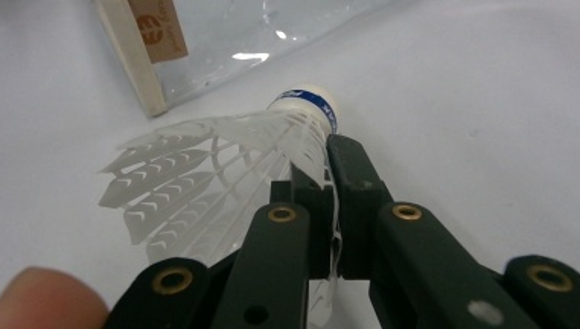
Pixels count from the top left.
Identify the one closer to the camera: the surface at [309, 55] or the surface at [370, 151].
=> the surface at [370, 151]
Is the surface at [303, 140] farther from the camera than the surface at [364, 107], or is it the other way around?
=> the surface at [364, 107]
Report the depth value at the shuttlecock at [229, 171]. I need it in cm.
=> around 14.0 cm
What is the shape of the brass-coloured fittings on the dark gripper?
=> The brass-coloured fittings are round and ring-shaped.
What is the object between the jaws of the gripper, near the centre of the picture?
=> A white shuttlecock.
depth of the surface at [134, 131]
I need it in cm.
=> around 17.3 cm
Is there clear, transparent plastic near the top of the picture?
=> Yes, there is.
